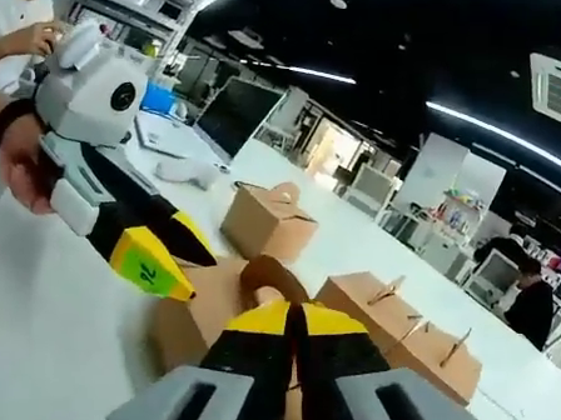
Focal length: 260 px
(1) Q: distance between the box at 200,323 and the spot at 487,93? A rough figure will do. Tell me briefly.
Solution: Roughly 365cm in a straight line.
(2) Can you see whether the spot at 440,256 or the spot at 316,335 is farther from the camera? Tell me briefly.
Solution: That would be the spot at 440,256.
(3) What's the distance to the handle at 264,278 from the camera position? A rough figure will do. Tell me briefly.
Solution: 16cm, roughly.
